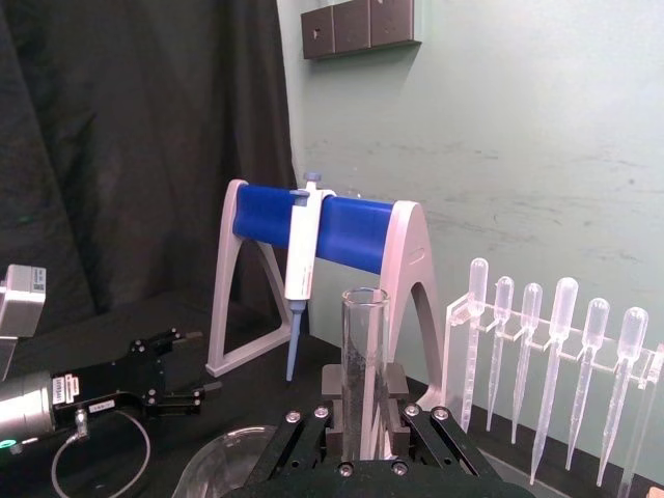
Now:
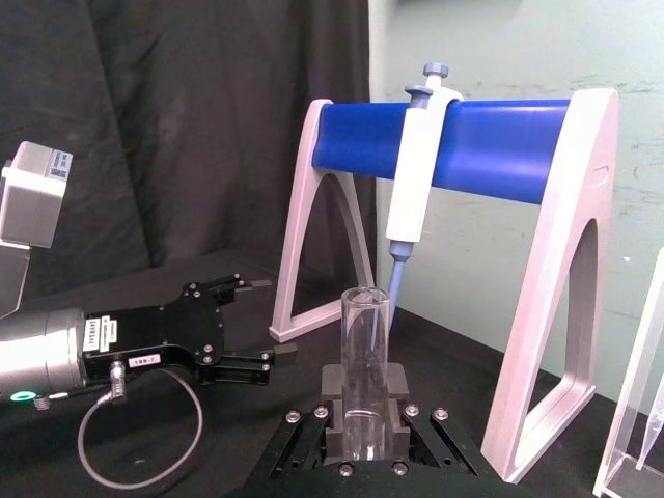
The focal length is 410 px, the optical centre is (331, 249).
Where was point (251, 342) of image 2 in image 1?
[191, 379]
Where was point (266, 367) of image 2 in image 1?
[197, 402]
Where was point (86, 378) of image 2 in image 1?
[55, 424]
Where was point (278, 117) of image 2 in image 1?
[209, 173]
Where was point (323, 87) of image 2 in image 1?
[249, 143]
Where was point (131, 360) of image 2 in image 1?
[91, 407]
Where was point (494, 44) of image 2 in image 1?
[386, 113]
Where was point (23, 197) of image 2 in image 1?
[16, 306]
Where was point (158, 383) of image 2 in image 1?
[112, 422]
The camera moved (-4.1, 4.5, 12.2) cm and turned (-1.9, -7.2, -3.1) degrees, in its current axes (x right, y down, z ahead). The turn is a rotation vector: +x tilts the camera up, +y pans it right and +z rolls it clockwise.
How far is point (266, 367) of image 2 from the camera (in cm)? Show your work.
In image 1: (197, 402)
Lens distortion: small
With the camera's turn undone = (197, 402) rotated by (1.9, 7.2, 3.1) degrees = (246, 376)
Parallax in x = 246 − 266 = -20 px
Pixels from centre = 246 − 331 = -85 px
Depth = (focal length × move right − pixels from centre × move ahead) / parallax = (410 × (-4.1) − (-85) × 12.2) / (-20) = (-1681 − (-1037)) / (-20) = -644 / (-20) = 32.2 cm
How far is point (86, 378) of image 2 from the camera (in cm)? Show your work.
In image 1: (55, 424)
Lens distortion: small
With the camera's turn undone = (55, 424) rotated by (1.9, 7.2, 3.1) degrees = (119, 384)
Parallax in x = 119 − 86 = 33 px
Pixels from centre = 119 − 331 = -212 px
Depth = (focal length × move right − pixels from centre × move ahead) / parallax = (410 × (-4.1) − (-212) × 12.2) / 33 = (-1681 − (-2586.4)) / 33 = 905.4 / 33 = 27.4 cm
